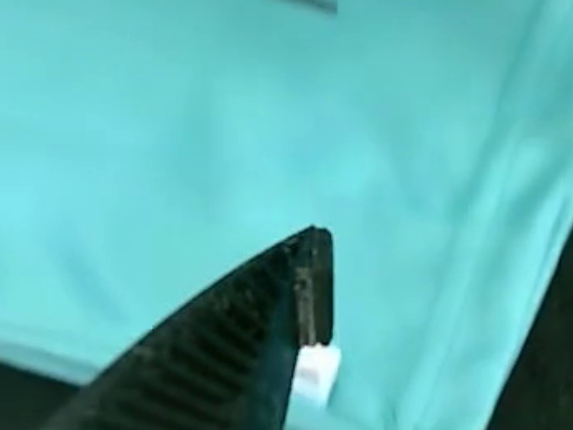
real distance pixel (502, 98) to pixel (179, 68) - 76 mm
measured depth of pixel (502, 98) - 170 mm
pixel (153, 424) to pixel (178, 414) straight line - 3 mm
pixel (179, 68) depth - 175 mm
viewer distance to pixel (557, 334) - 181 mm
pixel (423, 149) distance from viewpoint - 176 mm
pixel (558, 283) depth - 178 mm
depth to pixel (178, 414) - 95 mm
